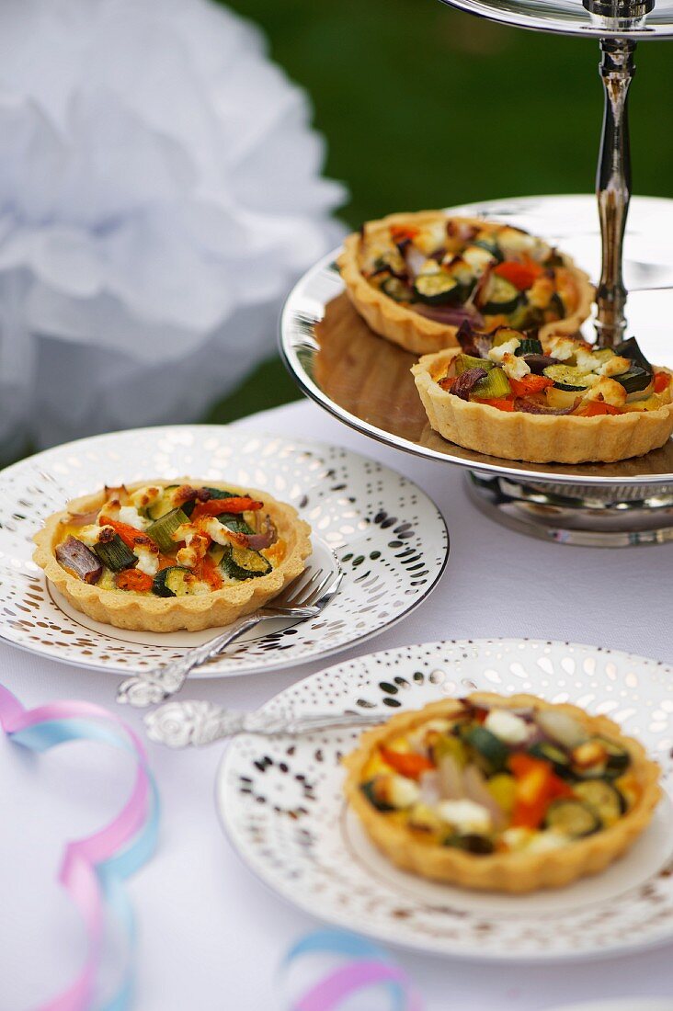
length (the silver stand column located at (614, 187)) (mm) = 148
distant one of the silver fork located at (238, 721), the silver stand column located at (614, 187) = silver stand column
width of the silver stand column located at (614, 187) (mm) = 16
the mini vegetable quiche located at (502, 792) max extent (mm) = 107
